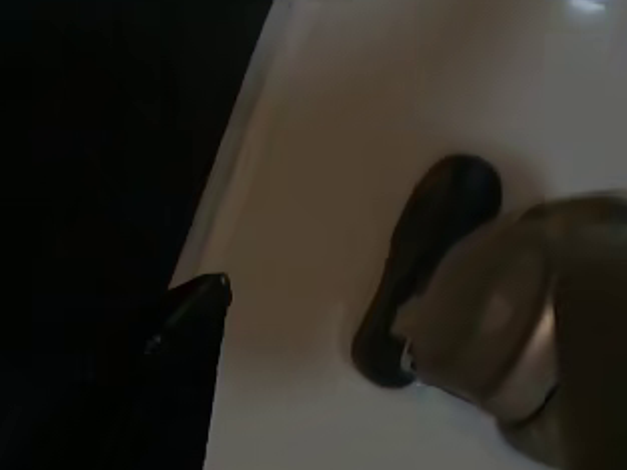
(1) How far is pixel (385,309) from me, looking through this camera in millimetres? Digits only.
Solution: 617
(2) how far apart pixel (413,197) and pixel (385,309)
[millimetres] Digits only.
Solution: 87
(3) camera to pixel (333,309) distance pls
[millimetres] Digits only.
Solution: 626
